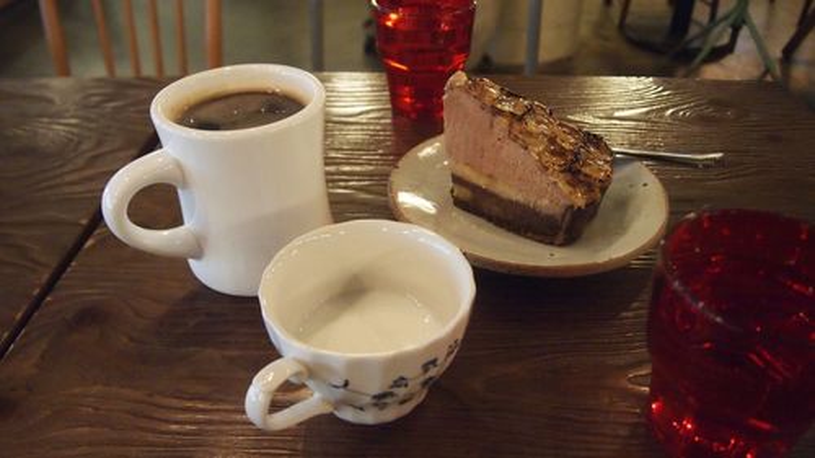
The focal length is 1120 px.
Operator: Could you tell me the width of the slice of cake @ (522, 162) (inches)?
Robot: 2.7 in.
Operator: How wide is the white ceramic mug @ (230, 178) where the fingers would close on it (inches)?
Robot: 3.7 in.
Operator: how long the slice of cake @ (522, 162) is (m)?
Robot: 0.104 m.
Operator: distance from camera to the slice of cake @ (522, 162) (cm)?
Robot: 61.8 cm.
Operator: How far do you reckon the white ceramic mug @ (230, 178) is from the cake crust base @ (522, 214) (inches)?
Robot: 6.7 in.
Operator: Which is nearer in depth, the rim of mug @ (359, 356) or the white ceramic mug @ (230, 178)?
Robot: The rim of mug.
